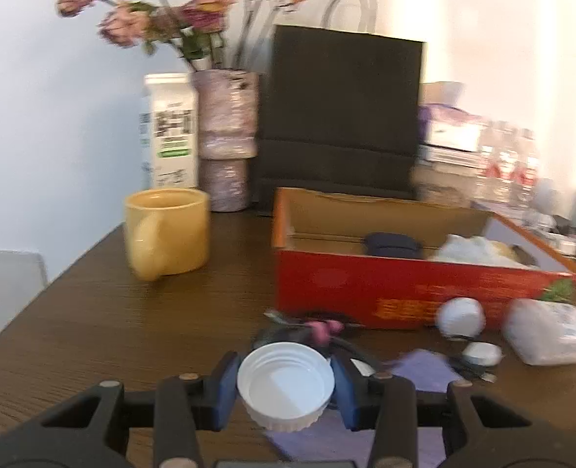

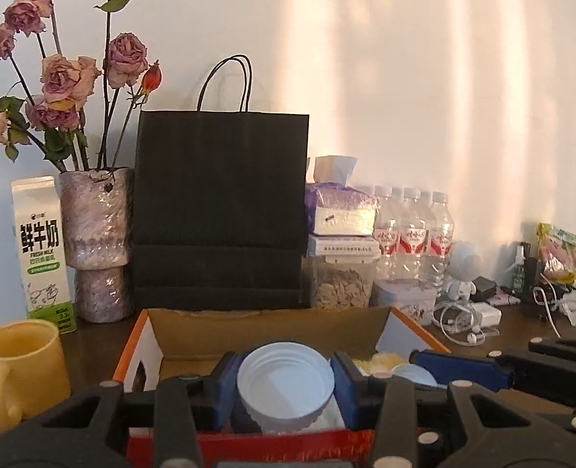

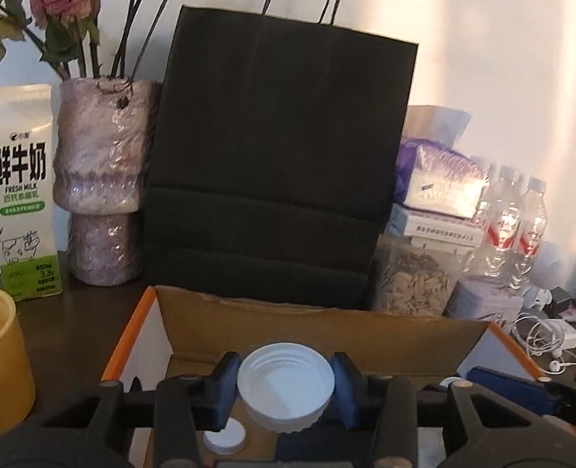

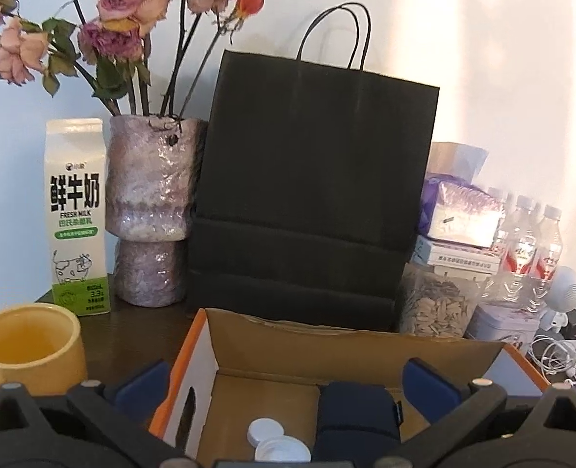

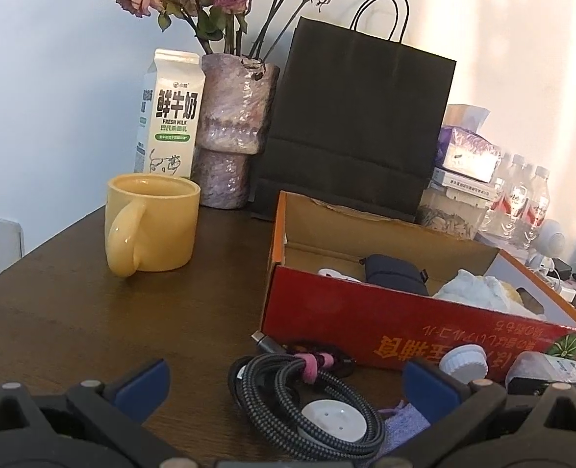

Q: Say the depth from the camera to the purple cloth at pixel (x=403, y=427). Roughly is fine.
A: Roughly 8 in from the viewpoint.
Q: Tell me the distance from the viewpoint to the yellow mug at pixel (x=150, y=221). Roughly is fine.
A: 12 in, roughly.
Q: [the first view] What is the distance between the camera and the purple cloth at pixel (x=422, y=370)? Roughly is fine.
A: 10 in, roughly.
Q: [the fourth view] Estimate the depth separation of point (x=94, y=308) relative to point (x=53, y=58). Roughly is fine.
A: 4 in more distance.
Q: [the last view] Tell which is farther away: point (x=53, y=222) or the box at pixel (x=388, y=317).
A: The more distant is point (x=53, y=222).
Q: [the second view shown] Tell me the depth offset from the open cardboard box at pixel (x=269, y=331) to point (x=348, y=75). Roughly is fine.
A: by 7 in
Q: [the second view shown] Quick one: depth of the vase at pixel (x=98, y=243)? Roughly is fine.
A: It's roughly 19 in from the lens.
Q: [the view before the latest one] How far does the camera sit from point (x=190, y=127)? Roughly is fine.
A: Around 16 in.
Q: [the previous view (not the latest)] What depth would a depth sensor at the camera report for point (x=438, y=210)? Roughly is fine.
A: Its depth is about 15 in.
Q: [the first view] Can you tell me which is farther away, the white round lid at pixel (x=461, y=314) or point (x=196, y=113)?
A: Point (x=196, y=113) is further.
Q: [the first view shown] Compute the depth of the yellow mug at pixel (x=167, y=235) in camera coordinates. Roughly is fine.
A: Its depth is about 14 in.
